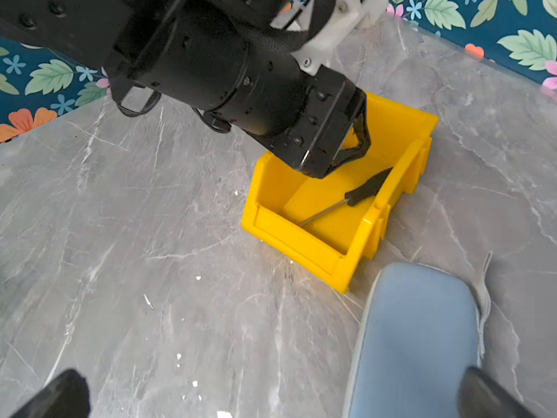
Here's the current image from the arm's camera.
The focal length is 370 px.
To line the gripper up with the screwdriver at column 351, row 200, it needs to move 9.4 cm to the right.
The distance from the camera to the screwdriver at column 351, row 200 is 38.5 cm.
